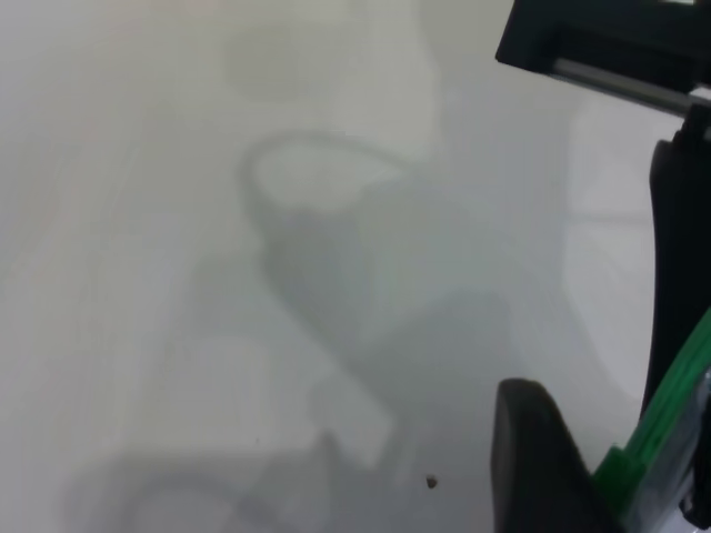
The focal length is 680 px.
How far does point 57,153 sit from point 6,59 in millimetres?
45

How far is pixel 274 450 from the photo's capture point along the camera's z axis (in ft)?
0.756

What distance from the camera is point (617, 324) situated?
28.2 centimetres

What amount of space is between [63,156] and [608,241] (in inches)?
8.75

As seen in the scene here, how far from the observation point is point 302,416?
0.237m

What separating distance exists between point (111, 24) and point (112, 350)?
0.442ft

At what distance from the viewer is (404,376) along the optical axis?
0.820 ft

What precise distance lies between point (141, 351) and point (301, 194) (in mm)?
86

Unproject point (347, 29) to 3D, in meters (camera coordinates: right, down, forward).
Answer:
(-0.007, -0.109, 0.303)

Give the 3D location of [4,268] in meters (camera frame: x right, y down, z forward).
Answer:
(-0.122, -0.002, 0.234)

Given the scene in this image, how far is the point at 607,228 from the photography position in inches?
11.76

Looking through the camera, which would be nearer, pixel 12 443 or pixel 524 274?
pixel 12 443

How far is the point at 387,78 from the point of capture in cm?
30.0

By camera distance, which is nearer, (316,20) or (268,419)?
(268,419)

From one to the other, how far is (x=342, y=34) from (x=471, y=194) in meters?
0.092

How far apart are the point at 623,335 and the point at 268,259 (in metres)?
0.148

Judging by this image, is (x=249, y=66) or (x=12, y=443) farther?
(x=249, y=66)

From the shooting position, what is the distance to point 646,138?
32.0 cm

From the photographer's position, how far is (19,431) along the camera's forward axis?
219mm

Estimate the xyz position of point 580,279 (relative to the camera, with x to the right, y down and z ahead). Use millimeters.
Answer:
(91, 2, 286)

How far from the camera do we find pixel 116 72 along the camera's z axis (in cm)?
27.0
